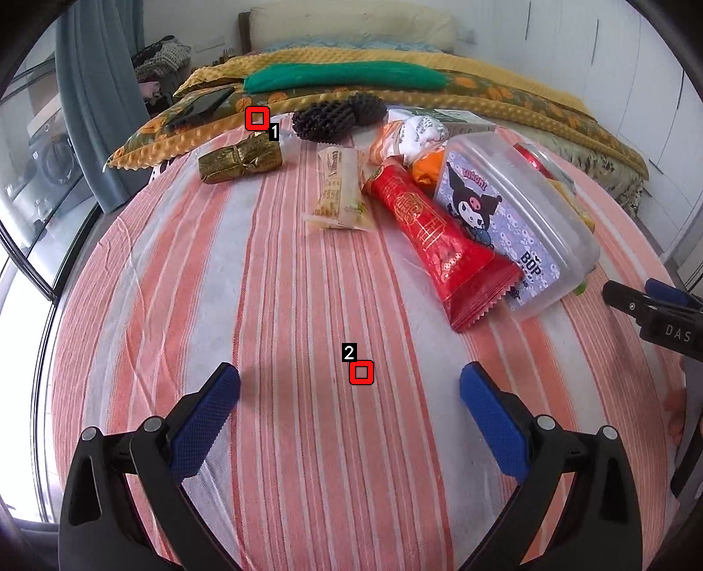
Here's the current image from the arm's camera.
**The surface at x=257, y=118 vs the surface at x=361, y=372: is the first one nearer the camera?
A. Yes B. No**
B.

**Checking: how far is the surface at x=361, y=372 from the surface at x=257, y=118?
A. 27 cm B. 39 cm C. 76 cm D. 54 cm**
B.

